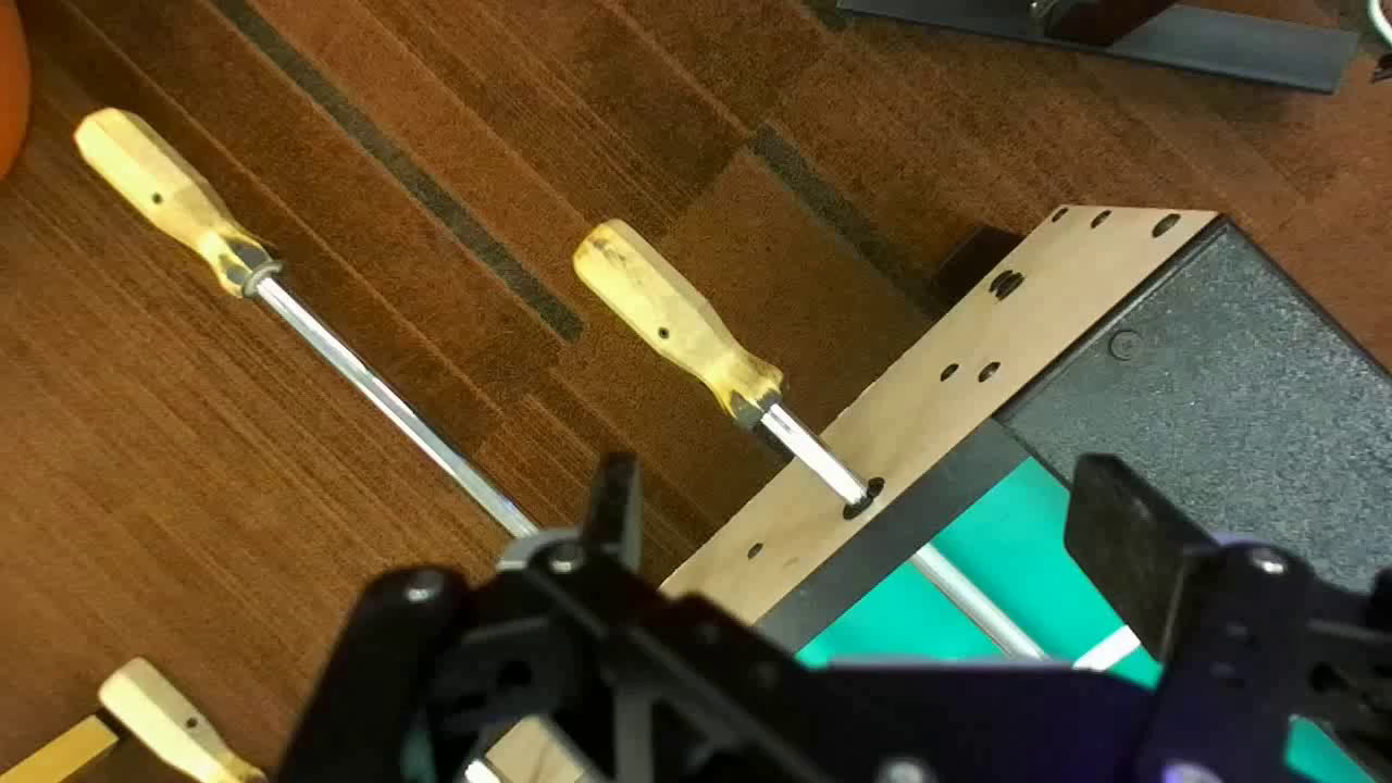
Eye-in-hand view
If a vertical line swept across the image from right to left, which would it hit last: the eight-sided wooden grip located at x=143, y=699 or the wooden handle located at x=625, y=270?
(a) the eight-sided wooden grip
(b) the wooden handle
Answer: (a) the eight-sided wooden grip
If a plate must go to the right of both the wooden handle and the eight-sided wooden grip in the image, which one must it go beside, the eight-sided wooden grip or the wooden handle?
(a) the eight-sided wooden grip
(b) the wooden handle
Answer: (b) the wooden handle
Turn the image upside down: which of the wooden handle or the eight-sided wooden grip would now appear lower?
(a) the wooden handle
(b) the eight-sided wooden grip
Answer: (a) the wooden handle
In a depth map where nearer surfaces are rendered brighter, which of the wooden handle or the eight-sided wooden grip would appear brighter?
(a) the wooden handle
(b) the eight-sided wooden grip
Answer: (a) the wooden handle
